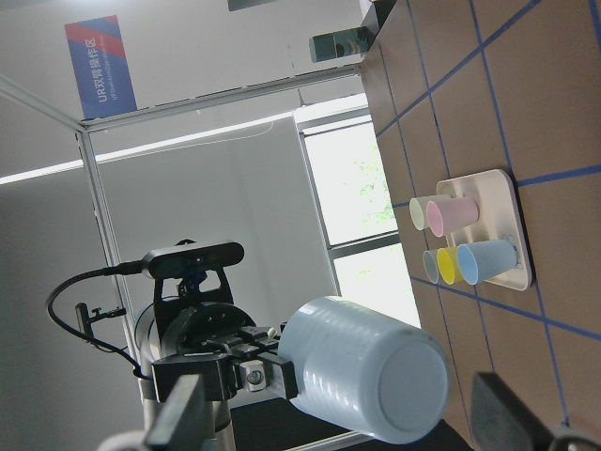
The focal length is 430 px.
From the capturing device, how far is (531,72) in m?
0.620

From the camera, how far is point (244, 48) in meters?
2.569

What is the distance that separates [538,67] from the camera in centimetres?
60.4

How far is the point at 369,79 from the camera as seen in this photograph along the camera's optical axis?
135.1 cm

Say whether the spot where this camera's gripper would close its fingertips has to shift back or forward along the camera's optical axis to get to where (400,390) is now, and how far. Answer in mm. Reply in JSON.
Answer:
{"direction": "forward", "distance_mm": 84}

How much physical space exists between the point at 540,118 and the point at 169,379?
60.3 cm

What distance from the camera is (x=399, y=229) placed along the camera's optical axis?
1403 millimetres

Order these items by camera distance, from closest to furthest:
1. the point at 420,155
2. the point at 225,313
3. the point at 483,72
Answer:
the point at 225,313 < the point at 483,72 < the point at 420,155

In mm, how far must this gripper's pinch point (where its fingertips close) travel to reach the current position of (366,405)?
88

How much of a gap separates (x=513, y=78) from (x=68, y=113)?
4.217 ft

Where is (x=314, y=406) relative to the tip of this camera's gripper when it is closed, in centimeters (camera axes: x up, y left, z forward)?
(-5.5, 0.6, 11.2)

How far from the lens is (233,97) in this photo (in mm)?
1575

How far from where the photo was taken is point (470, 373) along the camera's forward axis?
3.662 ft

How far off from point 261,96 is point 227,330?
1.335 metres

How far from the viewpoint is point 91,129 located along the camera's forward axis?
1.499 metres

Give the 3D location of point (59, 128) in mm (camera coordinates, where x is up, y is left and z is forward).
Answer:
(305, 796, 1399)

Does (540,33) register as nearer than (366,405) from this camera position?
No

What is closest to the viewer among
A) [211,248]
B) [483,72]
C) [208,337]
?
[208,337]

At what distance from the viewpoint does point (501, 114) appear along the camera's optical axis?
0.717 m

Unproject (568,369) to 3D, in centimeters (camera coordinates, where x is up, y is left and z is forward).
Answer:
(-23.8, -42.6, 70.1)

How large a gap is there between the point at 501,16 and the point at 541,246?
36.3cm

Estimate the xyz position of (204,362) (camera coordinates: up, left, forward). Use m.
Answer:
(-0.094, 0.068, 0.292)

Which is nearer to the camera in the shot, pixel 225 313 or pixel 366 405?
pixel 366 405

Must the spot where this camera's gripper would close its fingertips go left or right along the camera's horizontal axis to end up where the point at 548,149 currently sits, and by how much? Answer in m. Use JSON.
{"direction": "right", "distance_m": 0.339}

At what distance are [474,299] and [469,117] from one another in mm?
414

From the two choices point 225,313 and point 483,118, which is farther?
point 483,118

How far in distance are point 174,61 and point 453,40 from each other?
2104 mm
